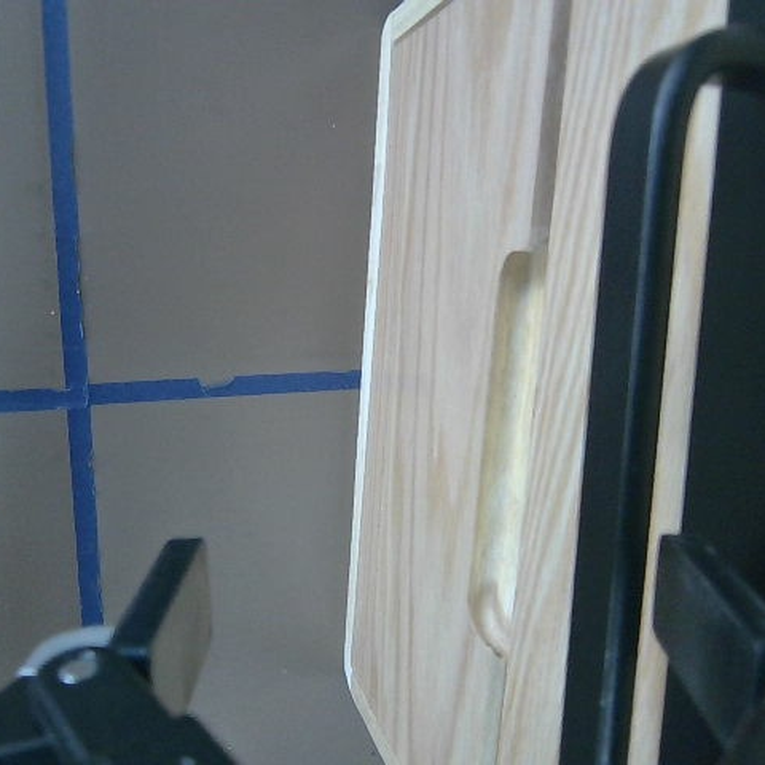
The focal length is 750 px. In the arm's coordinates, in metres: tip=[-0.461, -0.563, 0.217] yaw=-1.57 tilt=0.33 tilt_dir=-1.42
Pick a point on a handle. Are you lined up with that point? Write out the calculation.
Handle: pixel (751, 59)
Spot straight below the gripper: (268, 396)
Error right in the picture ≈ 0.047 m
Error up in the picture ≈ 0.097 m
Picture right, in the arm's axes = (cos(yaw), sin(yaw)) = (cos(-1.57), sin(-1.57)) = (0.001, -1.000)
Picture up, in the arm's axes = (-sin(yaw), cos(yaw)) = (1.000, 0.001)
Move = error right × picture right + error up × picture up = 0.047 × (0.001, -1.000) + 0.097 × (1.000, 0.001) = (0.097, -0.047) m
New position = tip + move = (-0.461, -0.563) + (0.097, -0.047) = (-0.364, -0.610) m
Length of the move = √(0.097² + (-0.047)²) = 0.108 m
Lined up (within 0.02 m)? 0.108 ≥ 0.02, so no
